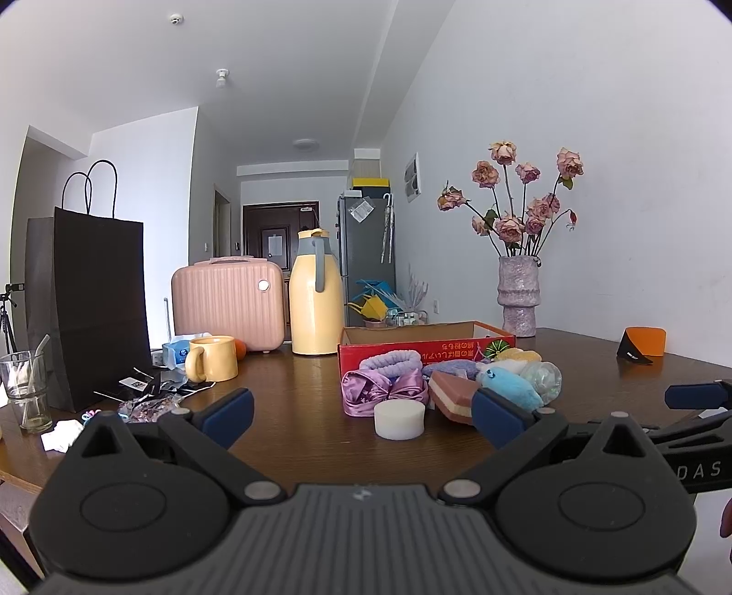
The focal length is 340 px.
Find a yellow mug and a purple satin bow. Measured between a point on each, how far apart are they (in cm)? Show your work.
Yellow mug: at (212, 356), depth ~ 59.9 cm
Purple satin bow: at (364, 389), depth ~ 45.6 cm
Difference across the image ~ 28.9 cm
Depth difference = 59.9 - 45.6 = 14.3 cm
Straight-line distance = sqrt(difference across the image**2 + depth difference**2) = sqrt(28.9**2 + 14.3**2) = 32.2 cm
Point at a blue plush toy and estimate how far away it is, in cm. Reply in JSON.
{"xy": [509, 385], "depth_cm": 38.7}
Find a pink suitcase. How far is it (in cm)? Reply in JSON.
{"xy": [232, 296], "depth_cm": 82.8}
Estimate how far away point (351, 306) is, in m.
3.419
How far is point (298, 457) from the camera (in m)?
0.334
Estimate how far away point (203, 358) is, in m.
0.593
